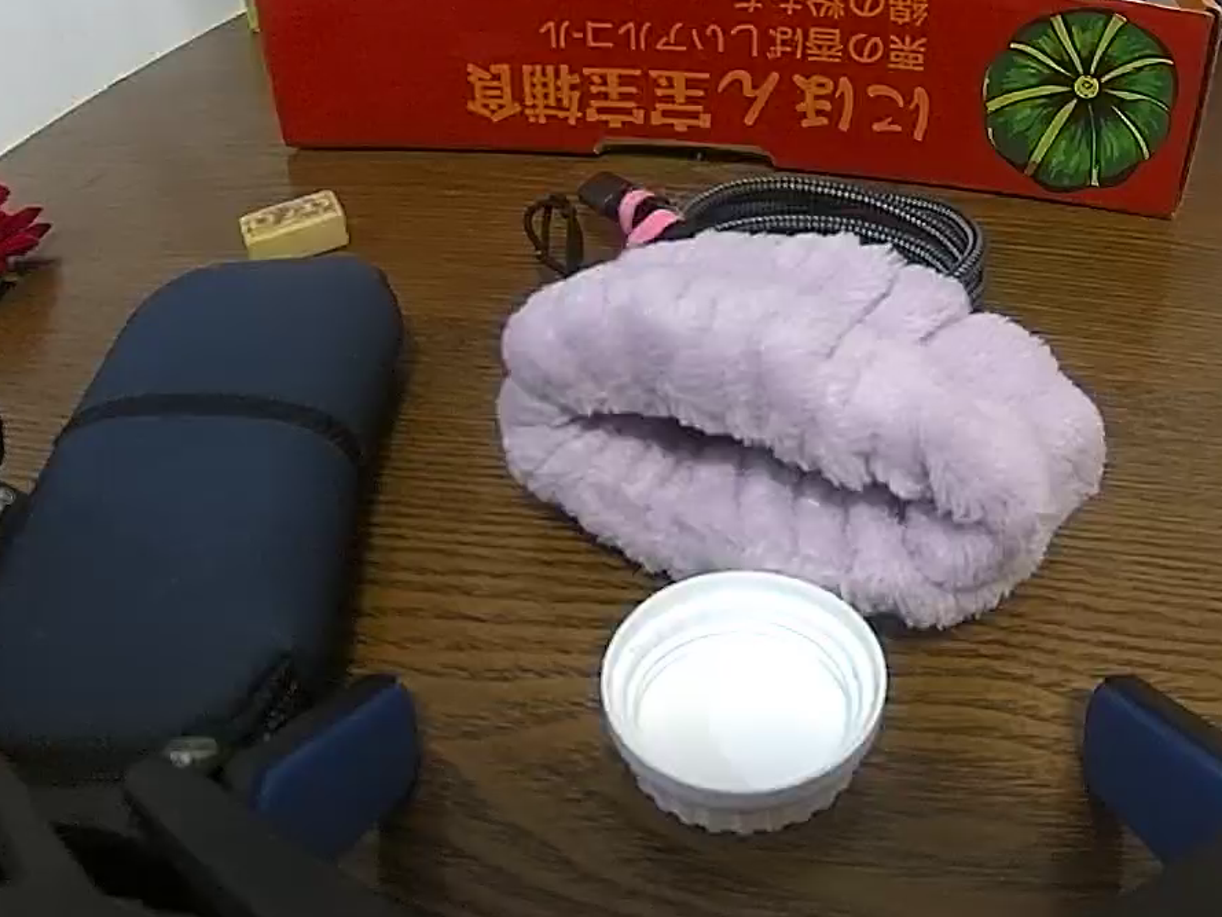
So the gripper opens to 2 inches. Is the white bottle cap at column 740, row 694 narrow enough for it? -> yes
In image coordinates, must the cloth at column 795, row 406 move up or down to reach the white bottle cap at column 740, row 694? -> down
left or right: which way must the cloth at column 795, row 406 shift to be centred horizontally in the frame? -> left
